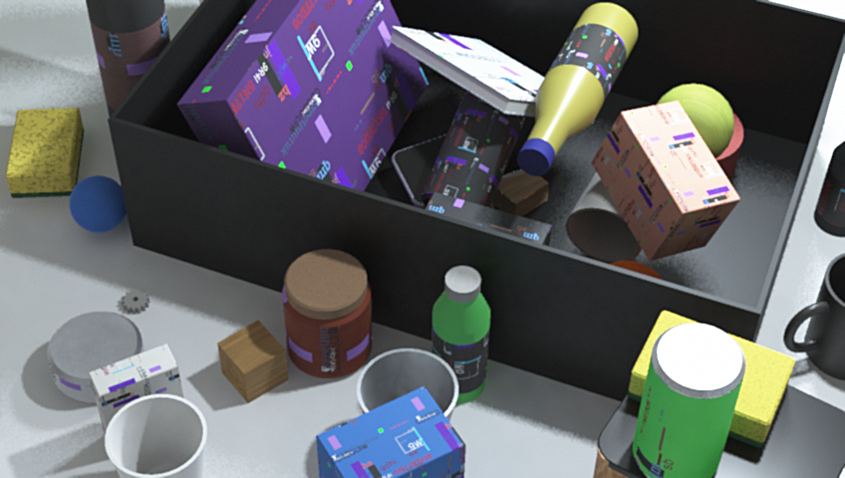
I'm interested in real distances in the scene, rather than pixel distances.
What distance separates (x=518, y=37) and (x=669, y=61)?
0.168 m

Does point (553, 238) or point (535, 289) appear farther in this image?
point (553, 238)

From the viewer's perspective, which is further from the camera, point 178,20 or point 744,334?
point 178,20

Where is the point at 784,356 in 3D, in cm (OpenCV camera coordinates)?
(28.1, 9.1, 113.5)

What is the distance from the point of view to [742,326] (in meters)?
1.193

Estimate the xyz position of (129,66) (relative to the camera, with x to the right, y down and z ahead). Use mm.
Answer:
(-294, -173, 1466)

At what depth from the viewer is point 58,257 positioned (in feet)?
4.713

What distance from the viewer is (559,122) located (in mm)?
1321

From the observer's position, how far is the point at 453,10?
1.607m

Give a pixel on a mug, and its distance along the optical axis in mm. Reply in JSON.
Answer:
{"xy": [823, 324], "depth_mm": 1317}

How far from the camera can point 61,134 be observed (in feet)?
4.939

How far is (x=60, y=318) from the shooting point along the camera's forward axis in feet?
4.543

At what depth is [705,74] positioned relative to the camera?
60.44 inches

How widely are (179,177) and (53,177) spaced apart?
0.197 m

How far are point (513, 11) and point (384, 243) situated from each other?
0.397 meters

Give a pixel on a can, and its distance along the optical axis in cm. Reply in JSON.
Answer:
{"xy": [473, 152], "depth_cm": 140.7}

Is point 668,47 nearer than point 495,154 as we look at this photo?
No

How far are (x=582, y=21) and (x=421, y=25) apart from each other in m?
0.265

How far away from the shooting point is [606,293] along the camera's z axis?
4.031ft
